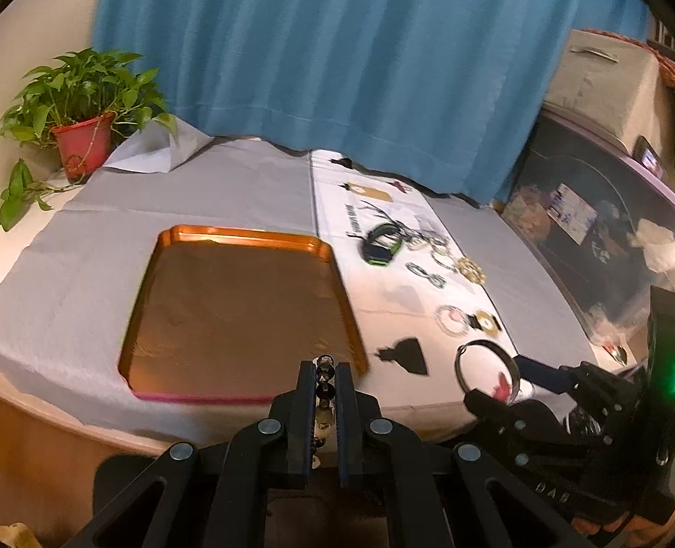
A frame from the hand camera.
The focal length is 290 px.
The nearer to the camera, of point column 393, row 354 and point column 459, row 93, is point column 393, row 354.
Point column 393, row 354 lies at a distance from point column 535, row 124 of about 93 cm.
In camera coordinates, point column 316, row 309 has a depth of 35 cm.
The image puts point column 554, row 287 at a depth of 62 cm.
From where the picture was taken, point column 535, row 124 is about 70 cm away.
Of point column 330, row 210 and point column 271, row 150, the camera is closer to point column 330, row 210.
